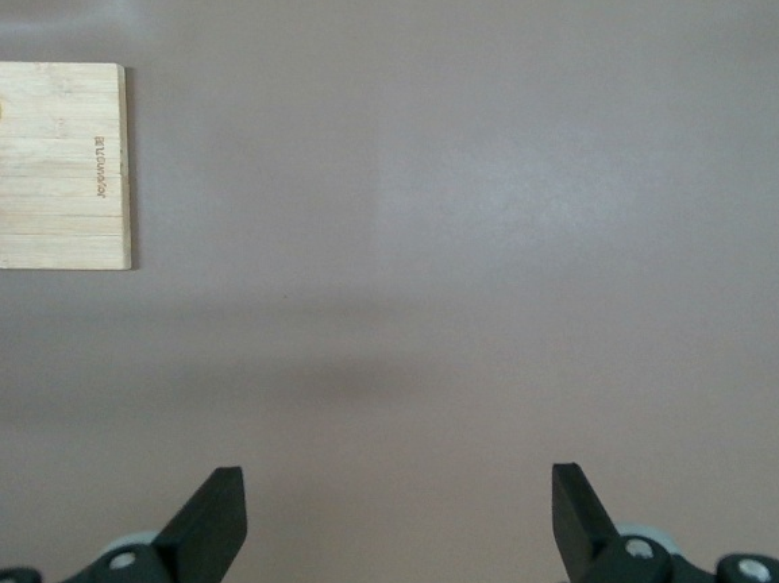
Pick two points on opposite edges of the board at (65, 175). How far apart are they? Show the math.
Real size ≈ 23.7 cm
Endpoints: (65, 64), (65, 269)
Size in pixels = 269 − 64 = 205 px
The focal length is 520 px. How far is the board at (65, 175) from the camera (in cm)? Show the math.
Depth = focal length × real size / size in pixels = 520 × 23.7 / 205 = 60.1 cm
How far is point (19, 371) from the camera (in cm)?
63.9
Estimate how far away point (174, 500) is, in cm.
65.1
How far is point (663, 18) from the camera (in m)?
0.596
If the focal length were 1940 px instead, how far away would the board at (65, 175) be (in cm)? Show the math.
Depth = focal length × real size / size in pixels = 1940 × 23.7 / 205 = 224.3 cm
